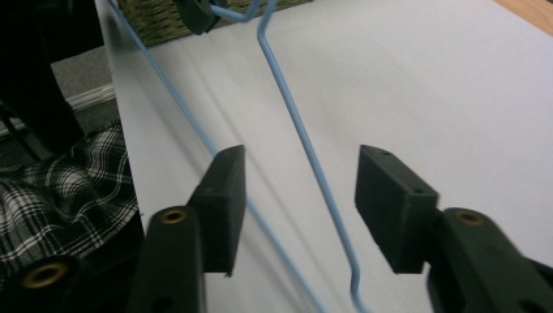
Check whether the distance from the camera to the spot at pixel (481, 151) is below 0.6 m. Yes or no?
yes
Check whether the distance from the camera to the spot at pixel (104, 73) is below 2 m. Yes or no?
yes
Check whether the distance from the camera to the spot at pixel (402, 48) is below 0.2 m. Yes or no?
no
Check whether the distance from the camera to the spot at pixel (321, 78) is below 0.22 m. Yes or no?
no
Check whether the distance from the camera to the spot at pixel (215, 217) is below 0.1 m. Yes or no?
yes
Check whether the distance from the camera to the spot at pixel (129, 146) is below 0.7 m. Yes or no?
yes
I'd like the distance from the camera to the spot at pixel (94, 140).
0.386 m
